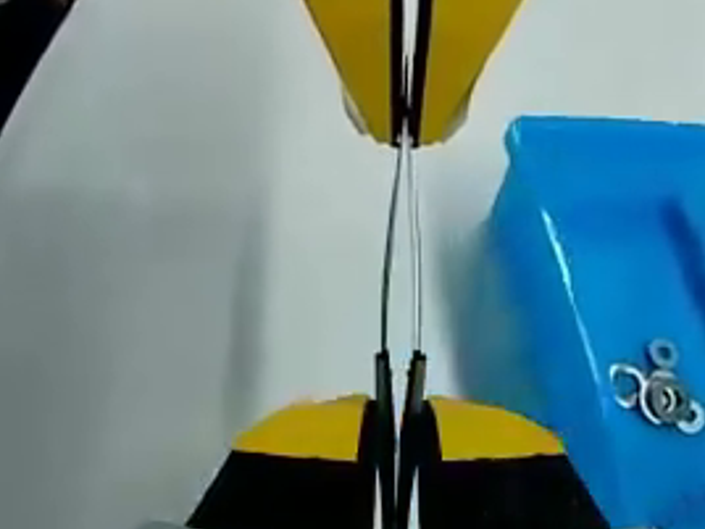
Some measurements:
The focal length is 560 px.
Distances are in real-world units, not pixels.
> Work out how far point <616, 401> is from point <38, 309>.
22.5 cm
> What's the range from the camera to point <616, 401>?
19.4 cm
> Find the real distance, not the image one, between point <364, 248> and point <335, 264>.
1.4 cm
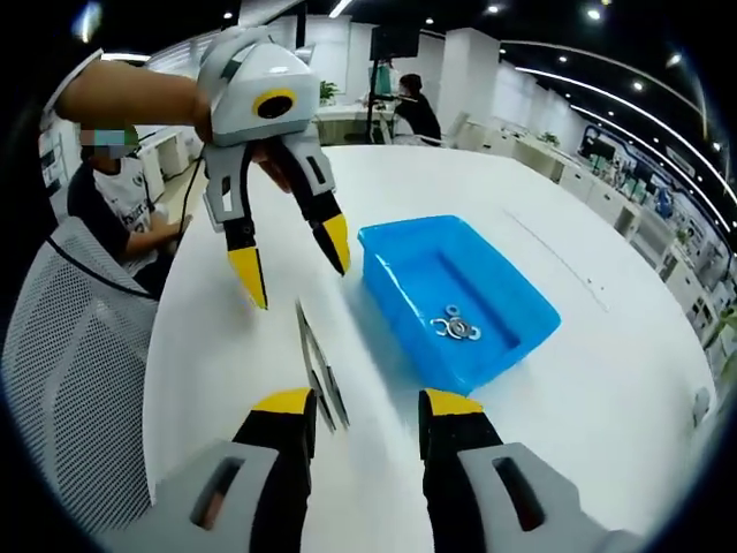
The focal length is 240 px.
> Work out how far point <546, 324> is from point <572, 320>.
11.9 cm
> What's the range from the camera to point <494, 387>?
16.9 cm
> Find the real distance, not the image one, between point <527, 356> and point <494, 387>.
5.5 cm
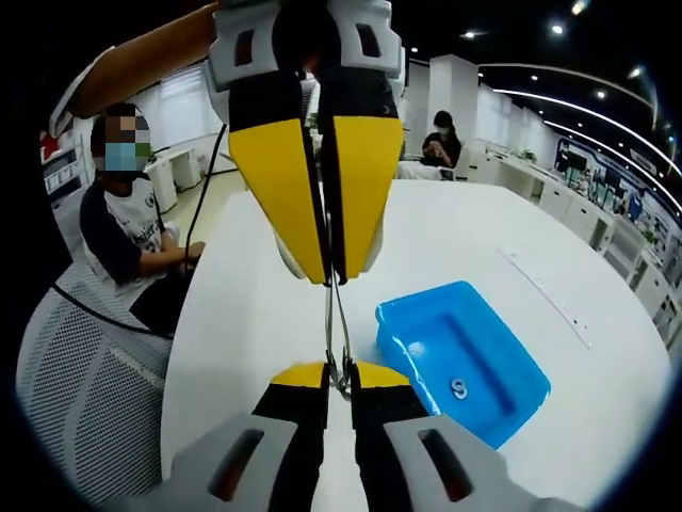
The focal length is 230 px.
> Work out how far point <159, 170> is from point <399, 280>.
346.3 cm
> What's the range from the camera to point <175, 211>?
247.5 cm
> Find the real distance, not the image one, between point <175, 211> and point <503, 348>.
350.0 cm
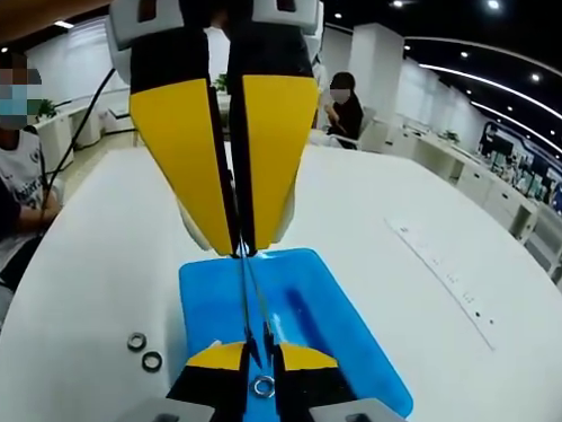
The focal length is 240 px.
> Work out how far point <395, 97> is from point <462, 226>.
442.8 cm
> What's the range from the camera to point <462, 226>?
46.7 cm
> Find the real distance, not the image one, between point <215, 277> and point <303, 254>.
8.0 cm
